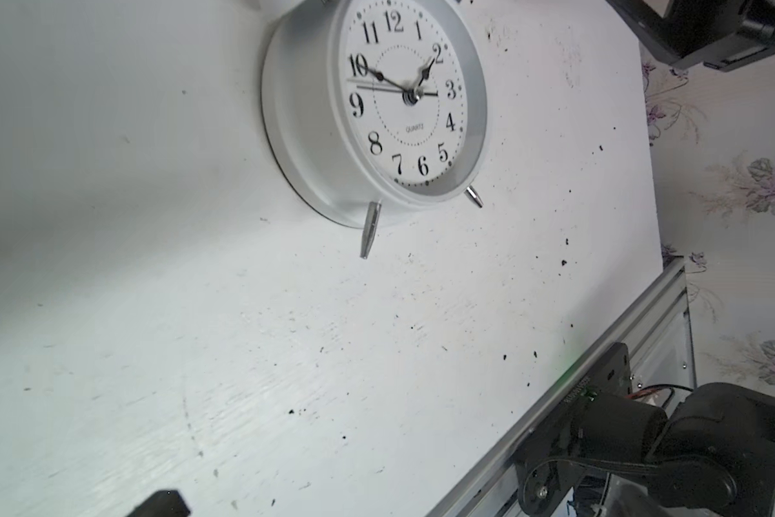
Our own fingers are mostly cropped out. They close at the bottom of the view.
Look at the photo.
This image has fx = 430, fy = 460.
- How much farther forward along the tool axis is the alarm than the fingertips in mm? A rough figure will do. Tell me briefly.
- Looks like 153 millimeters.
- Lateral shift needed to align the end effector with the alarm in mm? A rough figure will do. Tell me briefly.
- It's 11 millimeters left.
